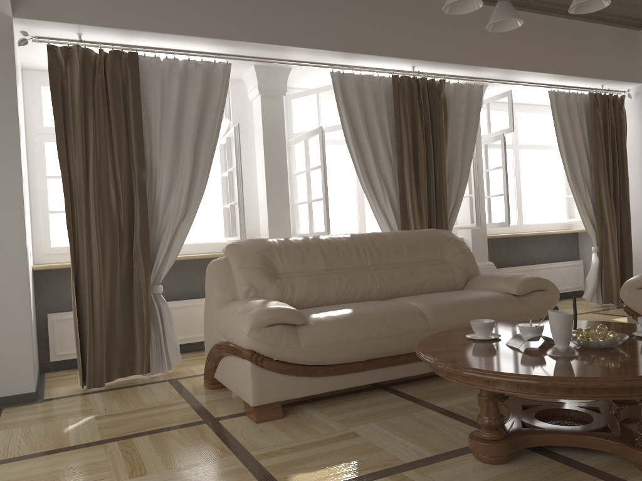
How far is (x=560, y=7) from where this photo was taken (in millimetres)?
5152

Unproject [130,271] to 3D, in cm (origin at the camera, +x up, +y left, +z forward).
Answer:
(-21, 129, 378)

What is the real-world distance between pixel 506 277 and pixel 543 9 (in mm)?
2956

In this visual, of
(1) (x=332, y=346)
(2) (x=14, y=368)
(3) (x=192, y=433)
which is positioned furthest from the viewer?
(2) (x=14, y=368)

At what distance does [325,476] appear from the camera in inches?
80.4

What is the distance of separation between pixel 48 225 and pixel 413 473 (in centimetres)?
345

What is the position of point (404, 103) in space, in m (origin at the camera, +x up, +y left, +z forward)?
(1.14, -0.69, 4.62)

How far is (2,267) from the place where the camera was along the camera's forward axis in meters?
3.26

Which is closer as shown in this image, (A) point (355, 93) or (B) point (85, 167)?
(B) point (85, 167)

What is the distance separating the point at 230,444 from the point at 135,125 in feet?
7.42

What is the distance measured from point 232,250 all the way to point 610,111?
14.7 ft

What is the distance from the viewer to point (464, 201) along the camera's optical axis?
5534 mm

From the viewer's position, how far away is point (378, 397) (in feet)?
9.83

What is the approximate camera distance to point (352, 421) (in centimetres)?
263

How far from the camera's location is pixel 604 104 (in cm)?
572

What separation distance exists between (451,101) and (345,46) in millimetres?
1189

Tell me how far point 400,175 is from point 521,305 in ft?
5.37

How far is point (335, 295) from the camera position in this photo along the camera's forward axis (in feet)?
11.3

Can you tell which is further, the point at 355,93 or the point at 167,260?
the point at 355,93

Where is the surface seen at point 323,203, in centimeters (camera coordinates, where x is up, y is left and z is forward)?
(30, -2, 458)

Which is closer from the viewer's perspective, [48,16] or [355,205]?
[48,16]

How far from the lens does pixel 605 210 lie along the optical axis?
5.65 meters

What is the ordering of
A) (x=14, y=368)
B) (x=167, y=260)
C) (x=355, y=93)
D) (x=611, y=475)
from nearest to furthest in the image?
(x=611, y=475) < (x=14, y=368) < (x=167, y=260) < (x=355, y=93)
